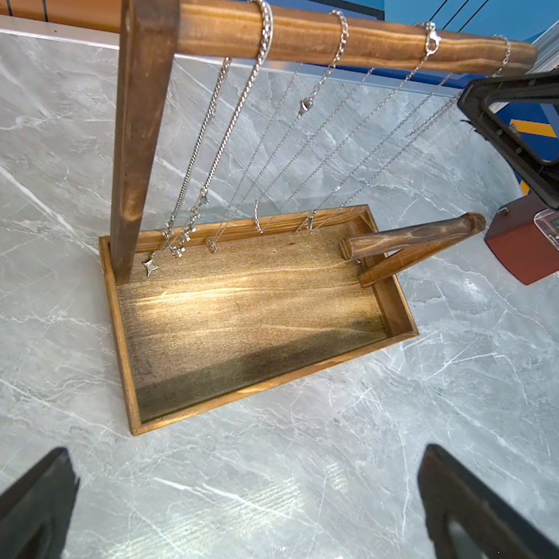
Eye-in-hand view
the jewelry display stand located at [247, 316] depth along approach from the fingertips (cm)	23.4
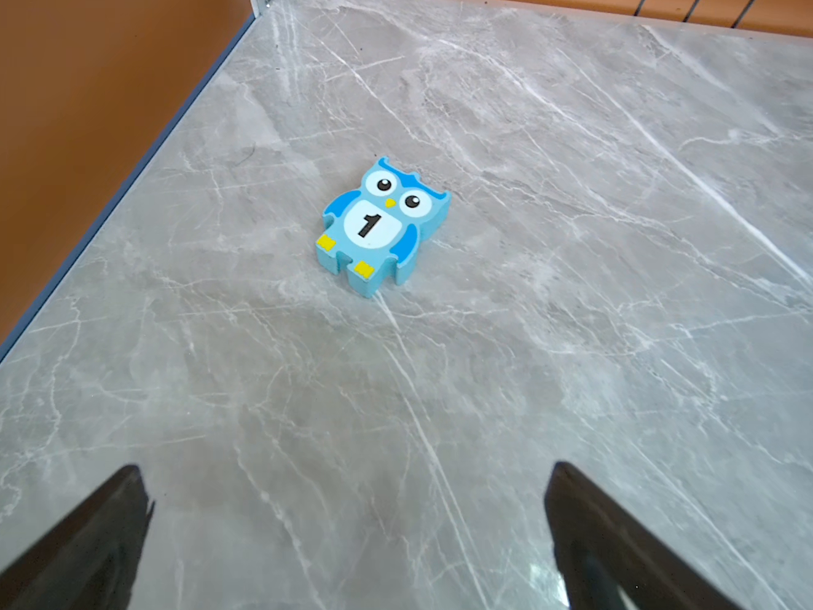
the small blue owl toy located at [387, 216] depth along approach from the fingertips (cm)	13.9
